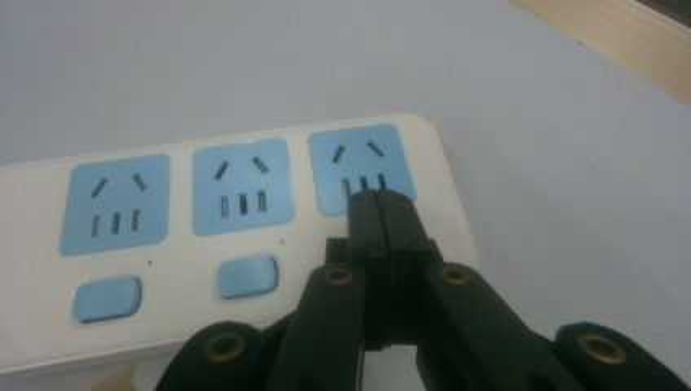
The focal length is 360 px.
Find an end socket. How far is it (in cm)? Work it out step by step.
Position in the image: (362, 166)
Edge pixels: (313, 176), (406, 160)
Size in pixels = sqrt((406 - 313)**2 + (176 - 160)**2) = 94 px
Real size ~ 3.5 cm
Depth = focal length * real size / size in pixels = 360 * 3.5 / 94 = 13.4 cm
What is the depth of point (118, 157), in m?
0.128
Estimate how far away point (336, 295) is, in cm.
6.6
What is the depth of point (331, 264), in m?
0.076
